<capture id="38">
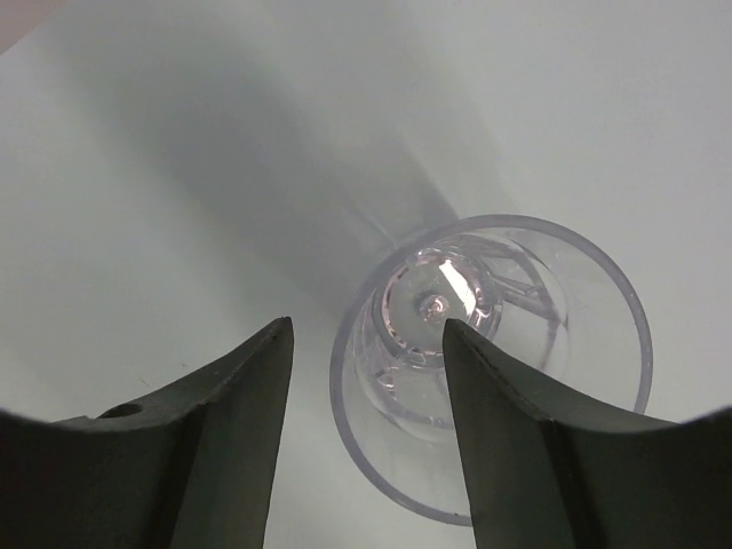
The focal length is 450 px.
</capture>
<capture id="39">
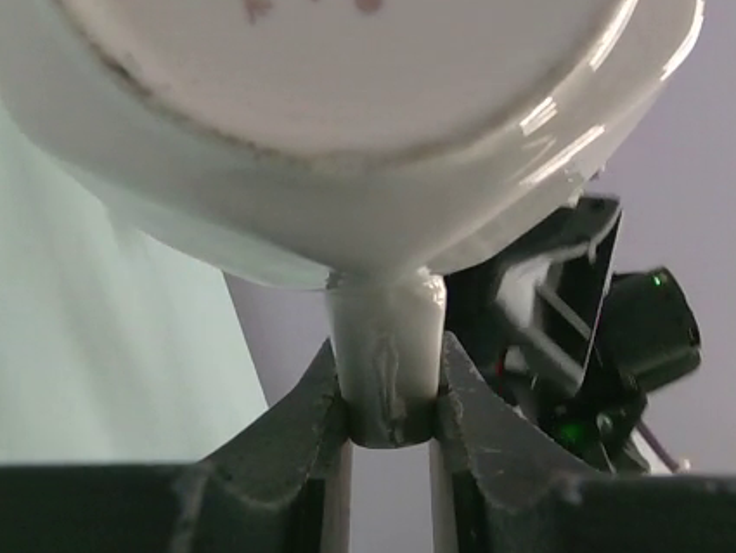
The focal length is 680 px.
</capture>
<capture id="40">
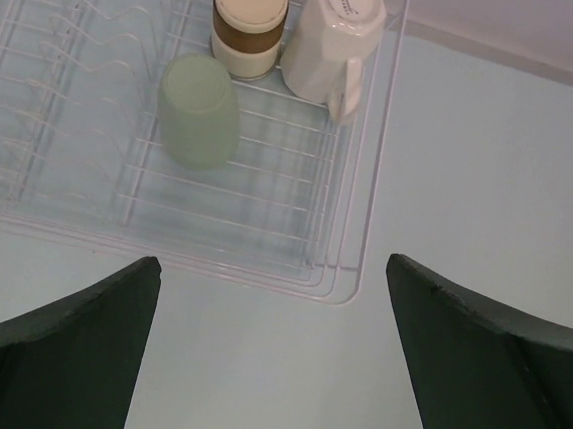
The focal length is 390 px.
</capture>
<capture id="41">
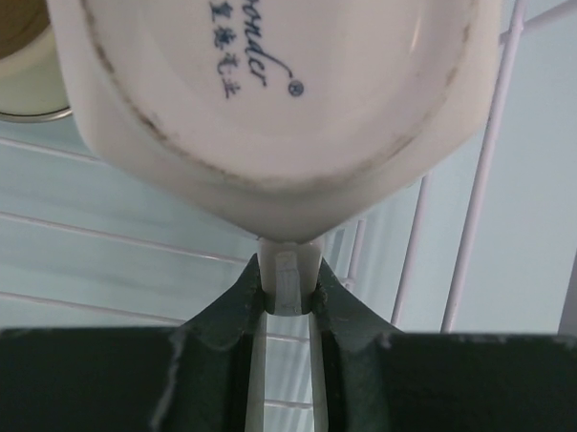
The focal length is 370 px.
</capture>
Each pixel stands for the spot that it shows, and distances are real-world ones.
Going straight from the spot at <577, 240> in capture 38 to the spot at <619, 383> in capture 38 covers 0.07 m.
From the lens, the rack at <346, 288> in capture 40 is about 0.42 m away.
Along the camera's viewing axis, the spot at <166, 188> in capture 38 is 0.18 m out.
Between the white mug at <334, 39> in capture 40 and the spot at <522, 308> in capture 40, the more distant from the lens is the spot at <522, 308> in capture 40.
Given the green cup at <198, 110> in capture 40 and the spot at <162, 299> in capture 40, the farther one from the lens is the spot at <162, 299> in capture 40.
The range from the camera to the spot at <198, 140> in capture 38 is 0.18 m.
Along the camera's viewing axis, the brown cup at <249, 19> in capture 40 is 0.34 m out.
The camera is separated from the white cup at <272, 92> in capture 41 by 0.07 m.
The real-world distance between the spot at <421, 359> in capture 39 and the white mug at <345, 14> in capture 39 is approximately 0.05 m.
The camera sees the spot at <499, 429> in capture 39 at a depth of 0.09 m.
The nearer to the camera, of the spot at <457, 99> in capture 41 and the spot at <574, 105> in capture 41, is the spot at <457, 99> in capture 41.
